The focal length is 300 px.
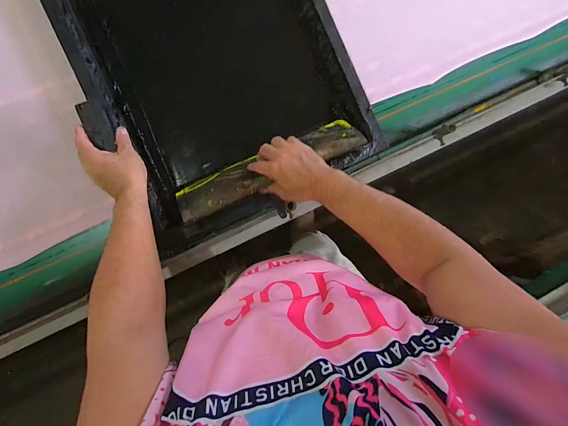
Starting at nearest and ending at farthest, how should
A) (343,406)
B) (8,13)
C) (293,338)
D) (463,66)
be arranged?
(343,406) < (293,338) < (8,13) < (463,66)

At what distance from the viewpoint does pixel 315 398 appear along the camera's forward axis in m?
0.253

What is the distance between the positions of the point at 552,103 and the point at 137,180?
82.83 inches

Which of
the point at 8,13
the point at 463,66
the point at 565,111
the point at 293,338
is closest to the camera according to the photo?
the point at 293,338

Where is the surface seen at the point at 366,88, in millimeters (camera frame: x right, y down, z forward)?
(190, -286, 683)

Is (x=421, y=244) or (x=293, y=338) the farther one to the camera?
(x=421, y=244)

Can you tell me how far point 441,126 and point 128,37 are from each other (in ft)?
2.398

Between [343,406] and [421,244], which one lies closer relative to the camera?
[343,406]

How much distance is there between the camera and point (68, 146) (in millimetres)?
584

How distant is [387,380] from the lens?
0.799 feet

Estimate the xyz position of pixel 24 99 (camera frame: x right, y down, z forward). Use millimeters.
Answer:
(-497, -217, 570)

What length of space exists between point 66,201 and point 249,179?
1.213ft

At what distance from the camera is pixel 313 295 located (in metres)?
0.405

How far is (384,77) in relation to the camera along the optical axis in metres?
0.694

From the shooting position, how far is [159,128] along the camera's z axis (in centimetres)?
63.0

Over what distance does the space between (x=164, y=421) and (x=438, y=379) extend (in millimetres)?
240

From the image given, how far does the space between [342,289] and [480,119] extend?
65.8 centimetres

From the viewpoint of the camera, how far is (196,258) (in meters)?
0.630

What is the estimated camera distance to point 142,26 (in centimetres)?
65.2

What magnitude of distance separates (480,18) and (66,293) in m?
1.155

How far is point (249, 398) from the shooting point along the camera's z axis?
27.4 cm

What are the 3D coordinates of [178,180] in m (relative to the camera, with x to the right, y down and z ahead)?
(-0.223, -0.070, 0.628)

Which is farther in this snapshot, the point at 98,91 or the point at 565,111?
the point at 565,111
